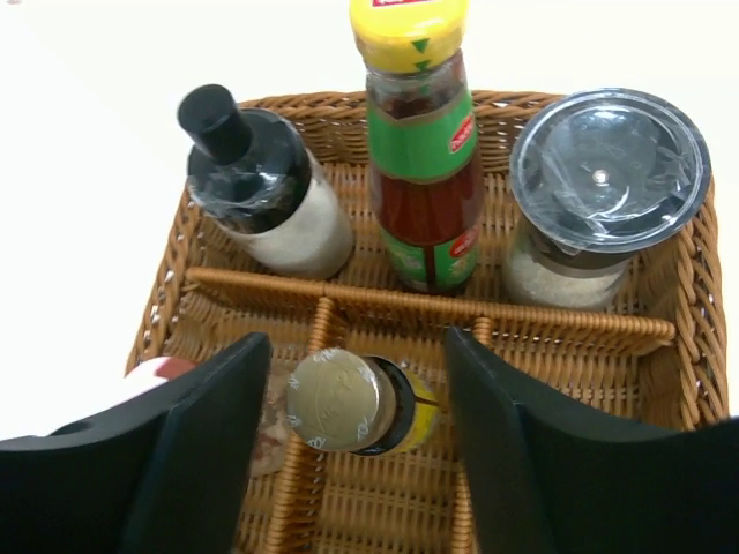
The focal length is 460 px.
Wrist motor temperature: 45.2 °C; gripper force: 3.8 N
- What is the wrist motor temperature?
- 45.2 °C
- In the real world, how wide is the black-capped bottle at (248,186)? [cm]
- 5.6 cm
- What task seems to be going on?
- The gripper seems to be picking up or placing a small container in a divided wicker basket.
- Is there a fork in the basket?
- No, none is visible.
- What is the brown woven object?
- A wicker basket with compartments.
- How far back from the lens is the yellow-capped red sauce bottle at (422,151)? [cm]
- 15.5 cm
